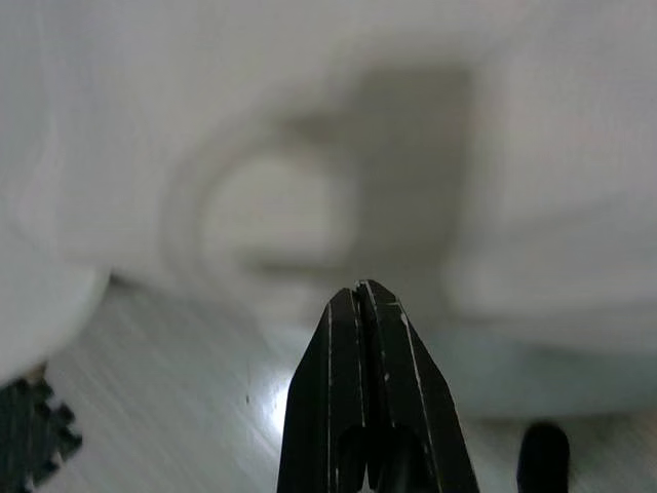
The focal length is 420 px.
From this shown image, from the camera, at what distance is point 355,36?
4.98 inches

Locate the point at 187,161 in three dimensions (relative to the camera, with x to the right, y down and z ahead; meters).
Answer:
(-0.055, -0.032, 0.158)

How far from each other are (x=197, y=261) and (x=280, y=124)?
2.80 inches

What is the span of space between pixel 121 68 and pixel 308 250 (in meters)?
0.095

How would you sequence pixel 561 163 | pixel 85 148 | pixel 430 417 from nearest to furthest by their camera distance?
pixel 430 417 < pixel 561 163 < pixel 85 148

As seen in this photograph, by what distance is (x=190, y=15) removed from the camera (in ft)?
0.450

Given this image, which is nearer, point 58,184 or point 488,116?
point 488,116

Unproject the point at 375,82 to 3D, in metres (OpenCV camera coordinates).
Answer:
(0.013, -0.051, 0.130)

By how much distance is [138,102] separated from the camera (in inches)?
6.05

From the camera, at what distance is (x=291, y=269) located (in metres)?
0.172

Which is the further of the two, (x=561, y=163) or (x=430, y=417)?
(x=561, y=163)

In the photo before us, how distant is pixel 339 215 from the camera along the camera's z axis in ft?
0.505

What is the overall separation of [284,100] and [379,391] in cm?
10.4

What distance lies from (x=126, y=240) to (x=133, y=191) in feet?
0.080

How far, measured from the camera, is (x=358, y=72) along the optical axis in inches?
5.13

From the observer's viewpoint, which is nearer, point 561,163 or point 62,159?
point 561,163

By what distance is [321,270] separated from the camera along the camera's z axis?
0.169 m

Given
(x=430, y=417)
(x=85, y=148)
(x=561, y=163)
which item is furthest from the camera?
(x=85, y=148)

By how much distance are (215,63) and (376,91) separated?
0.185 ft

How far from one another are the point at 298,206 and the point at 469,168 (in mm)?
62

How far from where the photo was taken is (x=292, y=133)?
0.473 ft

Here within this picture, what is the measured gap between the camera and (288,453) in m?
0.064

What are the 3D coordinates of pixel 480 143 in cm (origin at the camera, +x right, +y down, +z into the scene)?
(4.6, -3.1, 12.8)
